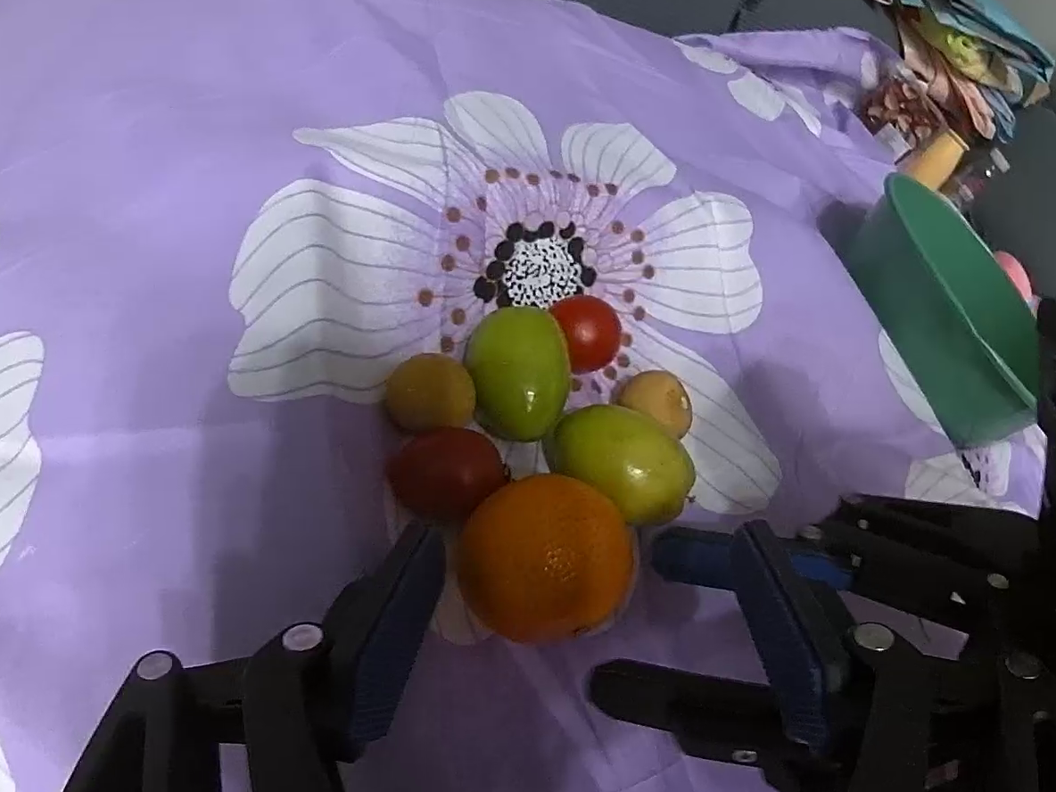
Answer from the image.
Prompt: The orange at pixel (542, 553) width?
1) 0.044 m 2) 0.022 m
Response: 1

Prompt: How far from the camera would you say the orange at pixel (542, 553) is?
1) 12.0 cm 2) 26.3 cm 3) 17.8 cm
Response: 1

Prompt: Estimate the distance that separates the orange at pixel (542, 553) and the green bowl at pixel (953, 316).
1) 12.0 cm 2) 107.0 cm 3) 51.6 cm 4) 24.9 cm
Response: 4

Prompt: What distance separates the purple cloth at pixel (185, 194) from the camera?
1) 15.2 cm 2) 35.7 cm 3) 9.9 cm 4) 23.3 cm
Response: 1

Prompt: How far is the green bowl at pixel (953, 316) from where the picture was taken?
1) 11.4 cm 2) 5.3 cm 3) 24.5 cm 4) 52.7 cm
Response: 3

